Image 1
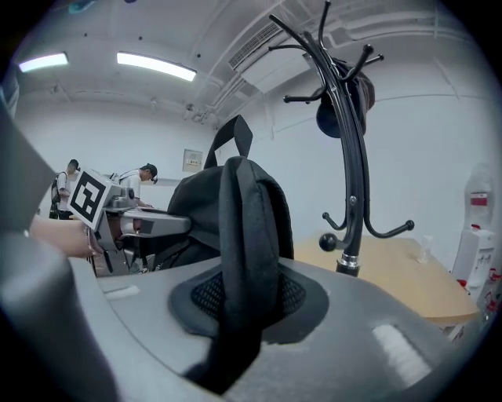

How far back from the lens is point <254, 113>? 2.0 m
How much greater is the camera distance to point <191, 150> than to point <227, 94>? 0.7 m
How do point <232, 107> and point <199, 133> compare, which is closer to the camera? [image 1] point <232, 107>
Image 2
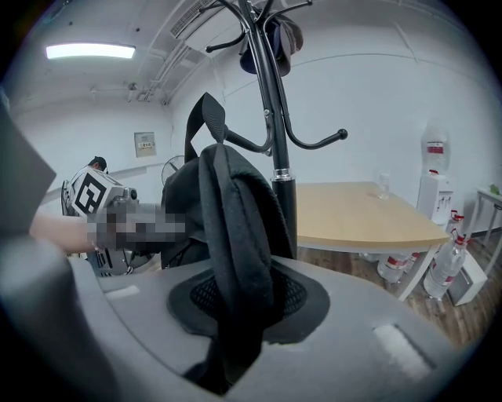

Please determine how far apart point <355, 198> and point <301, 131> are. 0.8 m
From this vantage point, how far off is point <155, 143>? 2.0 m
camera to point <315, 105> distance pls 0.9 m
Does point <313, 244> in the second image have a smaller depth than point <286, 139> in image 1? yes
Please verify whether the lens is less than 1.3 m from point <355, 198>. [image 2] yes
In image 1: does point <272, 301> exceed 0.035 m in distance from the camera yes
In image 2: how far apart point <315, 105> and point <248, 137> 0.8 m
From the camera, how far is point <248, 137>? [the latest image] 1.4 m
